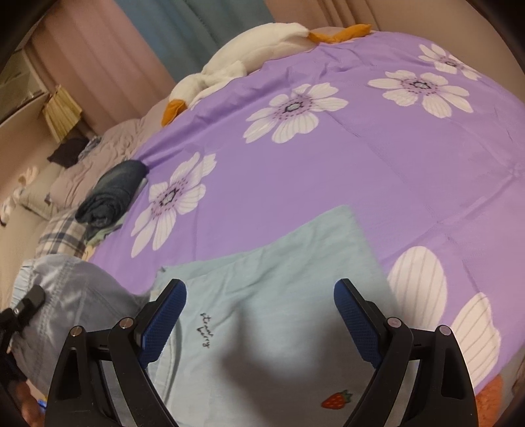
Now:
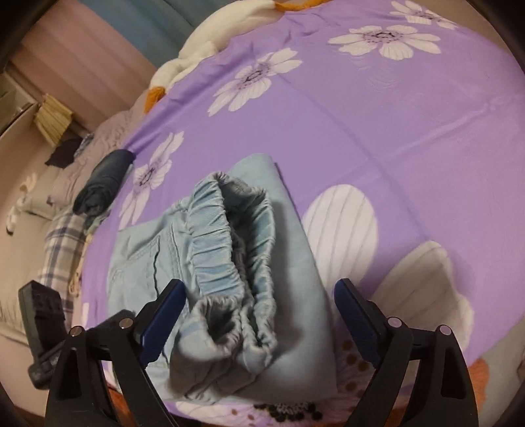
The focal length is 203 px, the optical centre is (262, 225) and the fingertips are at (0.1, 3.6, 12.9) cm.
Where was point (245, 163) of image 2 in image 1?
[336, 214]
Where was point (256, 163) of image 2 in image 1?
[347, 217]
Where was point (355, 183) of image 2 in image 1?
[428, 245]
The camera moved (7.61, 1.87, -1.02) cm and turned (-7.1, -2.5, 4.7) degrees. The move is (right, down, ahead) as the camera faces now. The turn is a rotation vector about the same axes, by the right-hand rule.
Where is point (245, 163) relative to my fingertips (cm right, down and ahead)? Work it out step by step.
Match in image 1: (336, 214)
Lens distortion: small
With the camera's turn undone = (336, 214) rotated by (7.1, 2.5, -4.7) degrees = (345, 181)
Disparity in x = 345 - 245 = 100 px
Pixels from centre = 345 - 262 = 83 px
Depth = (focal length * move right - pixels from centre * move ahead) / disparity = (203 * 7.61 - 83 * (-1.02)) / 100 = (1544.83 - (-84.66)) / 100 = 1629.49 / 100 = 16.3 cm
Right of the camera: about -1.4 cm
Down from the camera: about -5.1 cm
Offset = (right, down, depth) - fingertips = (-1.4, -5.1, 16.3) - (0.1, 3.6, 12.9) = (-1.5, -8.7, 3.4) cm
Between the fingers? no
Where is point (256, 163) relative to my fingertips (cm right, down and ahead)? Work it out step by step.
Match in image 1: (347, 217)
Lens distortion: small
With the camera's turn undone = (347, 217) rotated by (7.1, 2.5, -4.7) degrees = (357, 184)
Disparity in x = 357 - 256 = 101 px
Pixels from centre = 357 - 262 = 95 px
Depth = (focal length * move right - pixels from centre * move ahead) / disparity = (203 * 7.61 - 95 * (-1.02)) / 101 = (1544.83 - (-96.9)) / 101 = 1641.73 / 101 = 16.3 cm
Right of the camera: about -0.5 cm
Down from the camera: about -5.2 cm
Offset = (right, down, depth) - fingertips = (-0.5, -5.2, 16.3) - (0.1, 3.6, 12.9) = (-0.6, -8.8, 3.4) cm
Between the fingers? no
